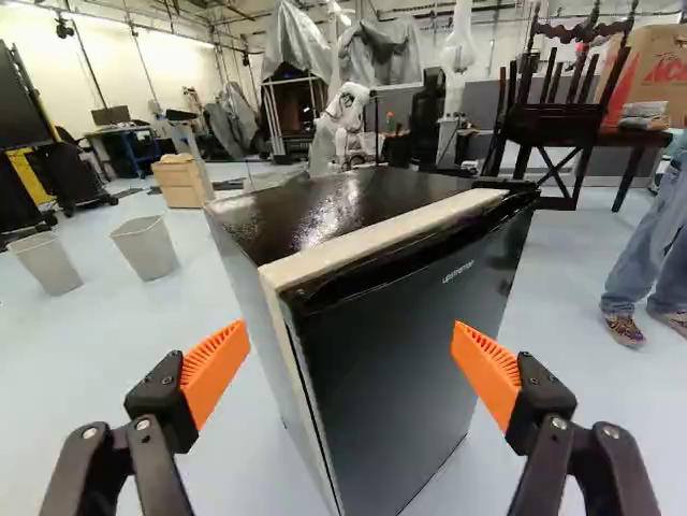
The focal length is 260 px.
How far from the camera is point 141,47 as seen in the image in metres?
5.368

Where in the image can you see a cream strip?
(376, 238)

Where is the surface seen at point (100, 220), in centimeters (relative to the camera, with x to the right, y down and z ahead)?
(-320.1, -61.9, 309.6)

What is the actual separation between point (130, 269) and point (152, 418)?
98.65 inches

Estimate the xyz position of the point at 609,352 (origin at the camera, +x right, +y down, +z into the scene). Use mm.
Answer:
(1081, 349, 1070)

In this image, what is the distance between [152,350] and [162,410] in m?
1.462

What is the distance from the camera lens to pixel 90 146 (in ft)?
16.823

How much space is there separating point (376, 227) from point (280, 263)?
133mm

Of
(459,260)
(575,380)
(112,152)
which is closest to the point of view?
(459,260)

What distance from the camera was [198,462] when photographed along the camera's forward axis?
79.0 centimetres

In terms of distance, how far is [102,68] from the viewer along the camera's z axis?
4.856m

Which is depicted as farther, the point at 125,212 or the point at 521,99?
the point at 125,212

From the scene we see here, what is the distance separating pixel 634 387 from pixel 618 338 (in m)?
0.259

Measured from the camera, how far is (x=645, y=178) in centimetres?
274.1

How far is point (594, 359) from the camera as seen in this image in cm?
104.3

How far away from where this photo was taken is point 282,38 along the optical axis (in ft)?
13.841

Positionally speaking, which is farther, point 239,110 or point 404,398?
point 239,110

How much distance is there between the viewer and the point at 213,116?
6451mm
